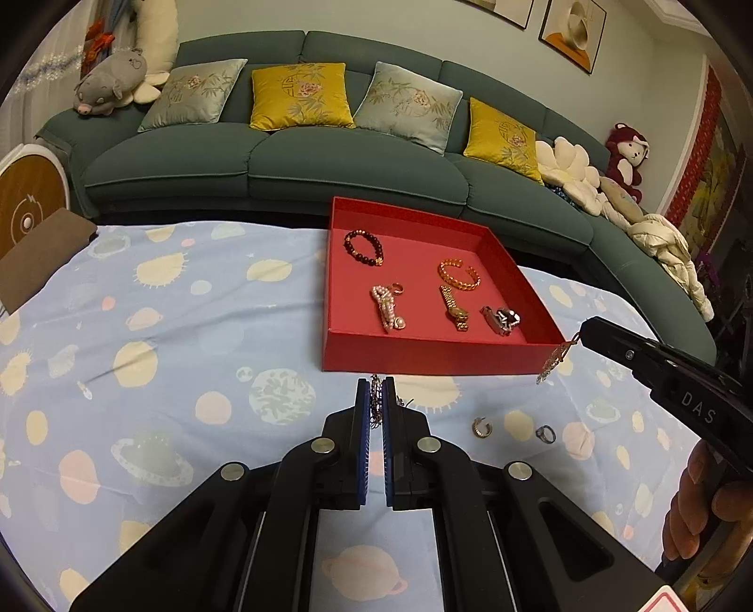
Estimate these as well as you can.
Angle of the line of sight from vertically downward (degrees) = 48°
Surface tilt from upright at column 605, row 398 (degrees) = 90°
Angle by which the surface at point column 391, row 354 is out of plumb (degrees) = 2°
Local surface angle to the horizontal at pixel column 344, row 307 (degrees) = 2°
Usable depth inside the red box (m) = 0.047 m
